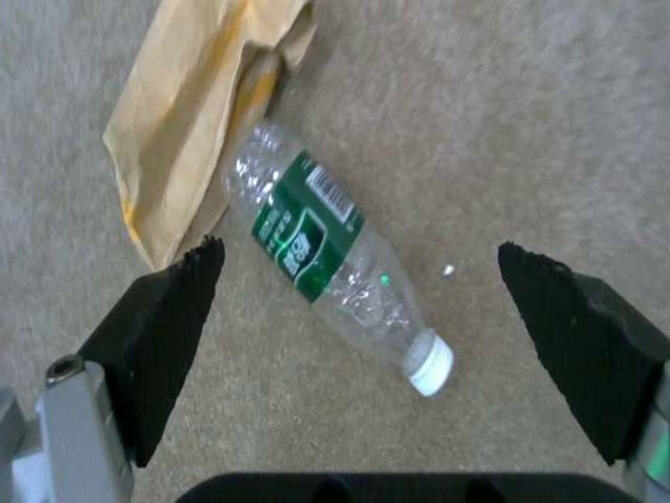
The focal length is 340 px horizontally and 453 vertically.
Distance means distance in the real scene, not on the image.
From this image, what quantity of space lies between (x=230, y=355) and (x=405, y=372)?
0.461ft

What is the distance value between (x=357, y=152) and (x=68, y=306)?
26.3 centimetres

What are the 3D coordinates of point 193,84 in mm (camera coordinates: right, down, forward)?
(-94, -85, 226)

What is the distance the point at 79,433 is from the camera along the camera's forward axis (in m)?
0.059

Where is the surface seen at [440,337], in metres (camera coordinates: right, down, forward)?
(0.083, 0.049, 0.267)

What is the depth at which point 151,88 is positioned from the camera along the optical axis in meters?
0.209

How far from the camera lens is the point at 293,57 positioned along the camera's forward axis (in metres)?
0.242

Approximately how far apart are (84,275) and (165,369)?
0.262 m

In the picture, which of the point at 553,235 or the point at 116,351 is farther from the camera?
the point at 553,235

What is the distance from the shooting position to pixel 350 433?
270 millimetres

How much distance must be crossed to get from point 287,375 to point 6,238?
25.9cm

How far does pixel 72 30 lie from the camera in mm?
291

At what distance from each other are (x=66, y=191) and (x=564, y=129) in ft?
1.351

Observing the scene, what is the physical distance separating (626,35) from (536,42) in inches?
2.65

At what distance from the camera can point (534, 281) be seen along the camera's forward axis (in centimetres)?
10.5

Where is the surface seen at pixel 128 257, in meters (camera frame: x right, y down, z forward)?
(-0.174, 0.002, 0.284)

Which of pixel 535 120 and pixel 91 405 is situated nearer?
pixel 91 405

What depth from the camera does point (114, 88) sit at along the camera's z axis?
0.944 ft

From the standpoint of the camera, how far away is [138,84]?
0.669 feet

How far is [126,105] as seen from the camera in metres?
0.201
